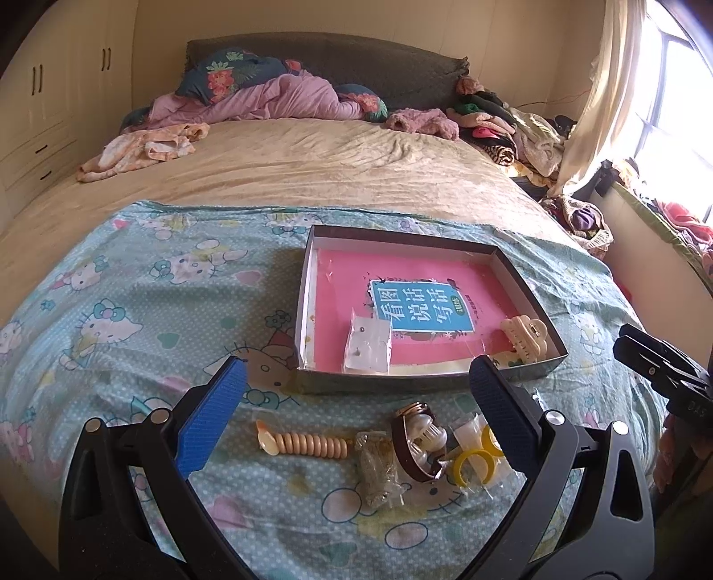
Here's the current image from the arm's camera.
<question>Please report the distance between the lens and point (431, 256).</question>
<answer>around 0.408 m</answer>
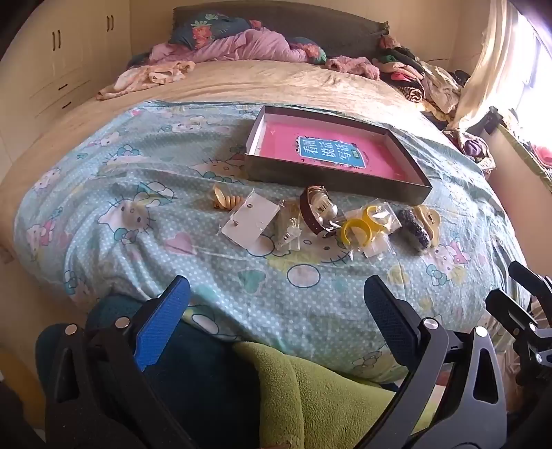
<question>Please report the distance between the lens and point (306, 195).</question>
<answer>around 0.255 m</answer>
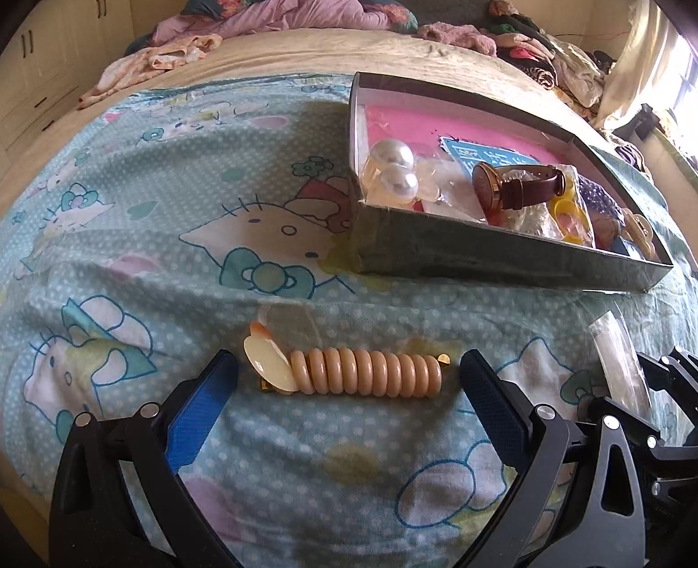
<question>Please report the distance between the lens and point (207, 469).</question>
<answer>around 0.075 m</answer>
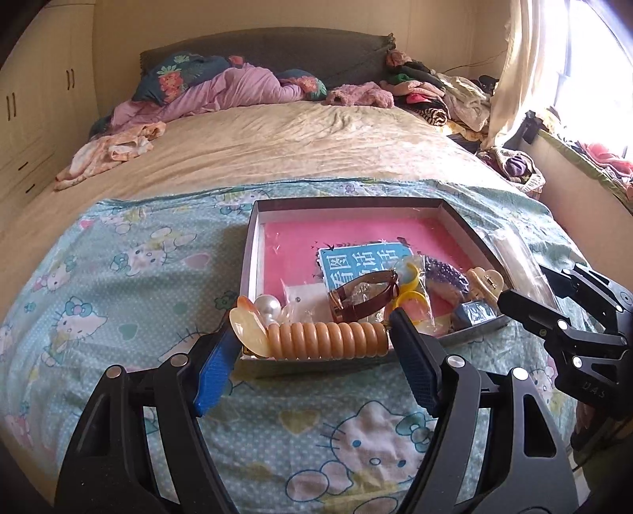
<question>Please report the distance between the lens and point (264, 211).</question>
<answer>around 0.332 m</answer>
